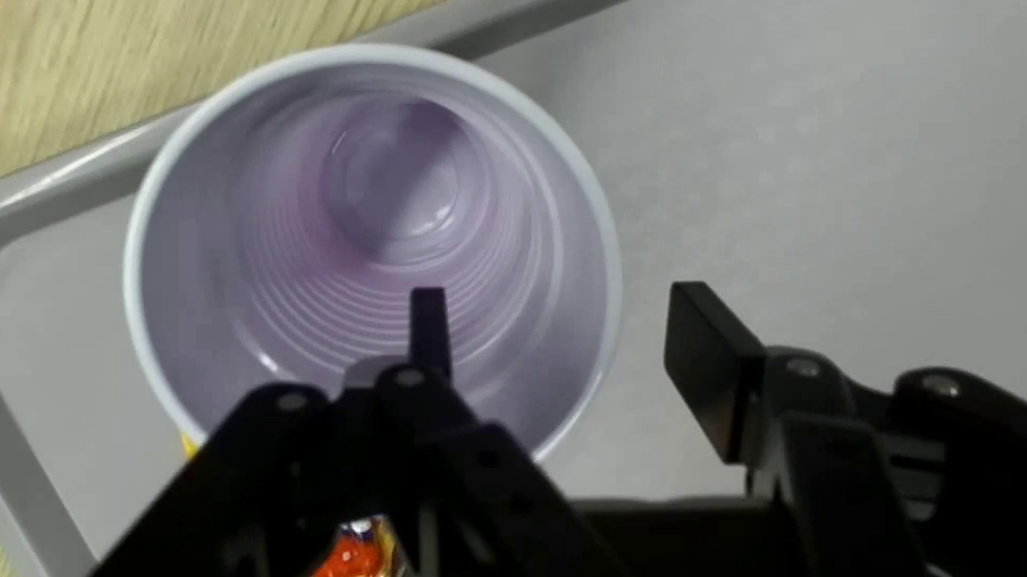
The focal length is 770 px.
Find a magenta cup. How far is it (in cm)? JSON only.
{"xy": [369, 177], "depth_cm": 25.5}
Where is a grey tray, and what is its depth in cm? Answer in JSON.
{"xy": [799, 54], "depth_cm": 24.3}
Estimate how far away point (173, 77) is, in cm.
25.2
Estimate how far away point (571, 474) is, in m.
0.284
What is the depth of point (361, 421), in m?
0.122
